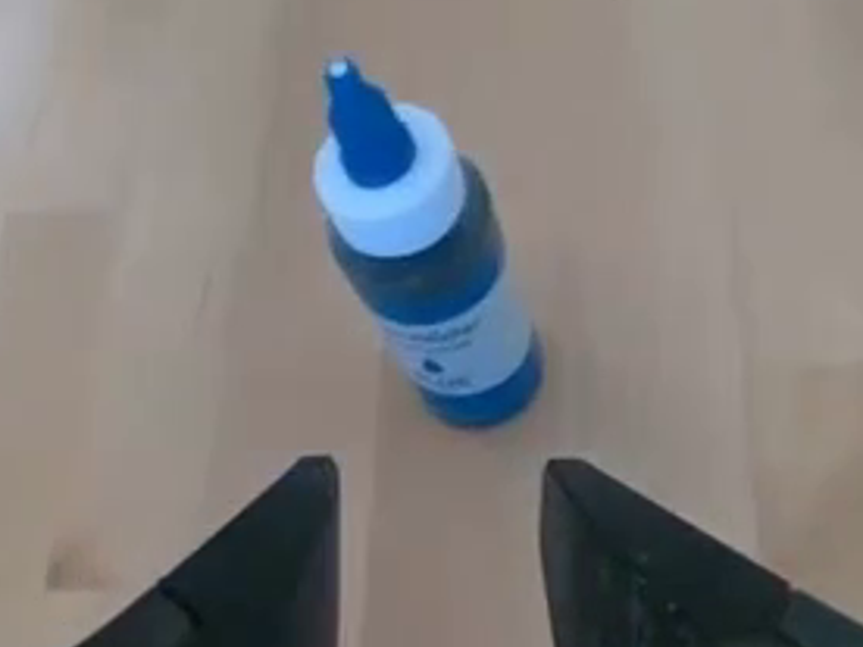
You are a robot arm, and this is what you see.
Operator: I'd like to know the width of the blue-capped bottle.
Robot: around 0.032 m
Operator: What distance is the blue-capped bottle from the camera at?
Robot: around 0.198 m
